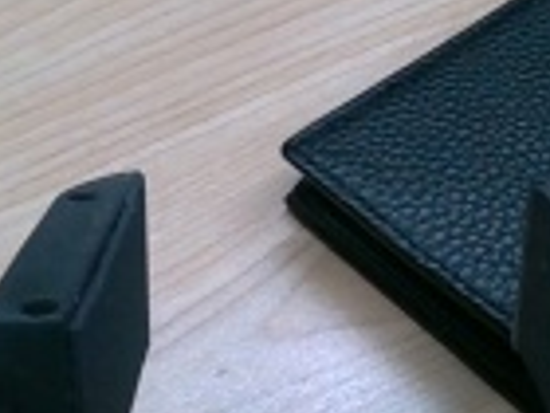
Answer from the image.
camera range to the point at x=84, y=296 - 7.5 cm
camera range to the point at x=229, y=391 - 14.4 cm
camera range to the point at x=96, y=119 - 18.9 cm
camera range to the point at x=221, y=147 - 18.3 cm
